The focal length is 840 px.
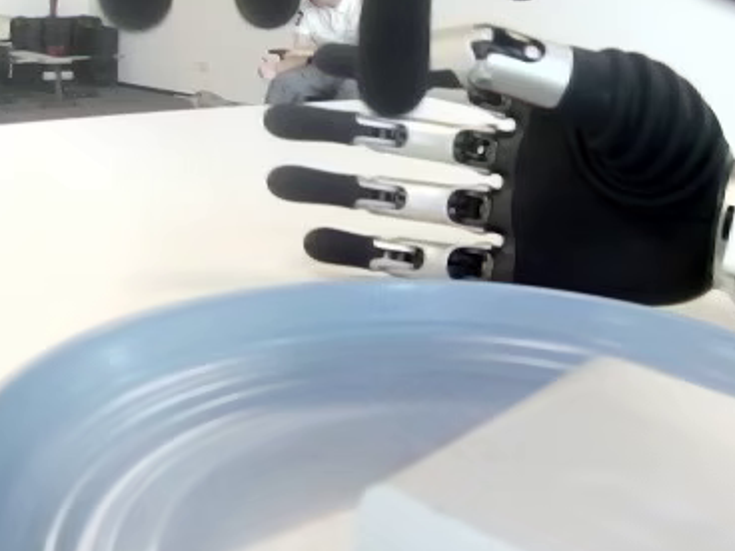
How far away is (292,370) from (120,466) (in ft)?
0.180

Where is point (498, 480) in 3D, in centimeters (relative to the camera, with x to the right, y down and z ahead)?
(1.9, 3.0, 11.7)

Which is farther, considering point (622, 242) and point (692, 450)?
point (622, 242)

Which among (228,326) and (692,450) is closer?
(692,450)

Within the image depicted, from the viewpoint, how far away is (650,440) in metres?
0.129

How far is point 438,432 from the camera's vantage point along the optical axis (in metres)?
0.196

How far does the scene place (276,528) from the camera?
0.159 m

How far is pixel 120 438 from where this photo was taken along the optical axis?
0.555 feet

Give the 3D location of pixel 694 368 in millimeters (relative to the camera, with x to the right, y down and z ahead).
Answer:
(86, 25, 207)

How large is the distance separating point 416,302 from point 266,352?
0.145 feet

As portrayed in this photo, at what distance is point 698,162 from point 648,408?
4.75 inches

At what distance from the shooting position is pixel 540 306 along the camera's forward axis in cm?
22.5

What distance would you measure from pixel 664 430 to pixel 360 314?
10.2 centimetres

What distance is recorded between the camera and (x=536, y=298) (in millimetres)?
225

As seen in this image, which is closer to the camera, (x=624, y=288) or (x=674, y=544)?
(x=674, y=544)

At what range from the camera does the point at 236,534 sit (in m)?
0.156

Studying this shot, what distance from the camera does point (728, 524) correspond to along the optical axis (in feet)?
0.348
